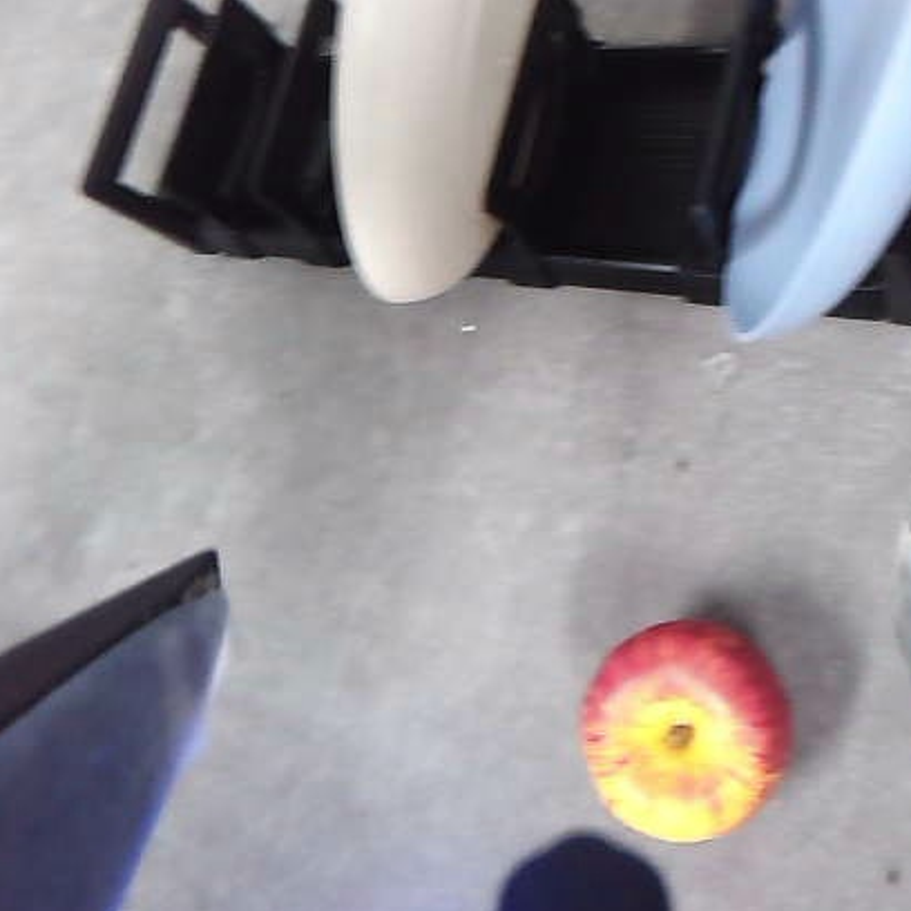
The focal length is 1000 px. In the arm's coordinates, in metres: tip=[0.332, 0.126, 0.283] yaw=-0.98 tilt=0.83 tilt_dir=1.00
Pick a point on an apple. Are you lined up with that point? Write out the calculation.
Apple: at (686, 729)
Going straight down, the gripper lands at: (856, 711)
Gap right in the picture ≈ -0.046 m
Gap up in the picture ≈ -0.009 m
Picture right, in the arm's axes = (cos(yaw), sin(yaw)) = (cos(-0.98), sin(-0.98)) = (0.557, -0.830)
Picture up, in the arm's axes = (-sin(yaw), cos(yaw)) = (0.830, 0.557)
Move = gap right × picture right + gap up × picture up = -0.046 × (0.557, -0.830) + (-0.009) × (0.830, 0.557) = (-0.033, 0.033) m
Goal = tip + move = (0.332, 0.126) + (-0.033, 0.033) = (0.299, 0.159) m
Length of the move = √((-0.033)² + 0.033²) = 0.047 m
Lined up (within 0.02 m)? 0.047 ≥ 0.02, so no
